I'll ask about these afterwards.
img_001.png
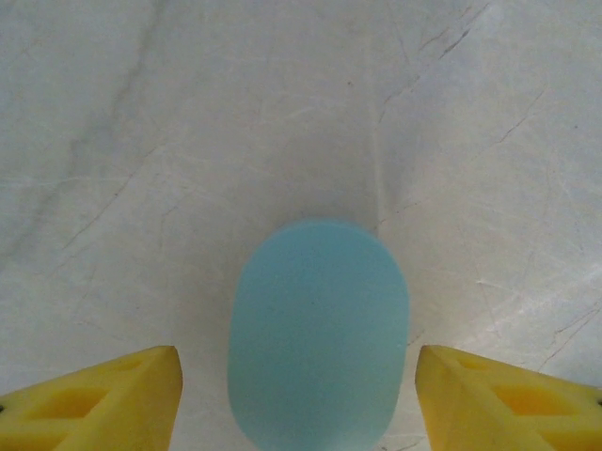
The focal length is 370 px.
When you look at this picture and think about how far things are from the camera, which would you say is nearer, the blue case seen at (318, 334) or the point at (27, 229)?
The blue case seen at (318, 334)
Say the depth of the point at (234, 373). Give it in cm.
8.5 centimetres
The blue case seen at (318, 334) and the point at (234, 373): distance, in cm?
2.2 centimetres
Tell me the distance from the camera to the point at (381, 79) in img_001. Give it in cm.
9.8 centimetres
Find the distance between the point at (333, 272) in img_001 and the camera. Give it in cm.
8.0 centimetres
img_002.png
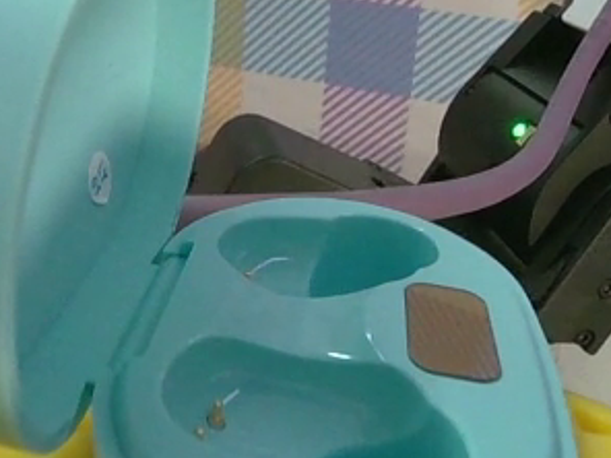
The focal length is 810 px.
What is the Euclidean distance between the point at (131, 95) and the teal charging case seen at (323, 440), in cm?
4.1 centimetres
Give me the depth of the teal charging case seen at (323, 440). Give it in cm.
7.0 centimetres
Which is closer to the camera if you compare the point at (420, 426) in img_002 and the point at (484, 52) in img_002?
The point at (420, 426) in img_002
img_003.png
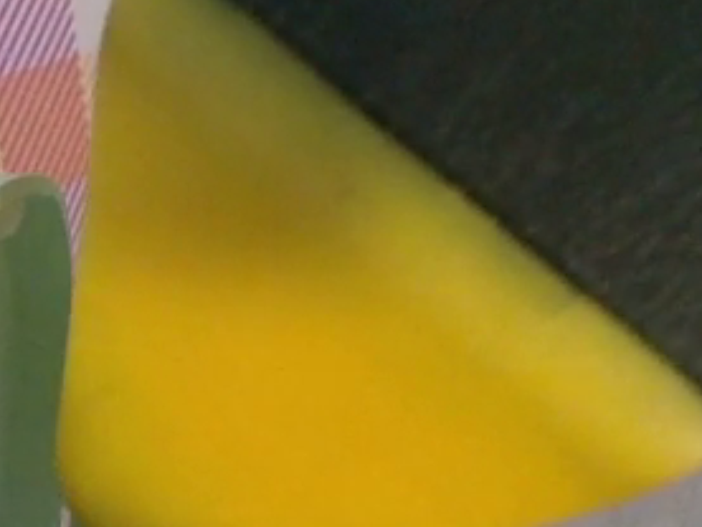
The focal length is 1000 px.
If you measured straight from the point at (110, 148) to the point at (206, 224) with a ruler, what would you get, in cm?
0.6 centimetres
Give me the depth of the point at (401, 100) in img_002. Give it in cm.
77.8 centimetres
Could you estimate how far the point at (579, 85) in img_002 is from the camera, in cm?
21.8 centimetres
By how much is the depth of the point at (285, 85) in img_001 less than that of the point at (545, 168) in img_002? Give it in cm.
11.6 centimetres
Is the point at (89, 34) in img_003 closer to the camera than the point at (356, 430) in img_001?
No
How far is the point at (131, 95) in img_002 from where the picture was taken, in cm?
8.7 centimetres
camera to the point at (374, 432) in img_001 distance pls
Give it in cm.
8.5 centimetres
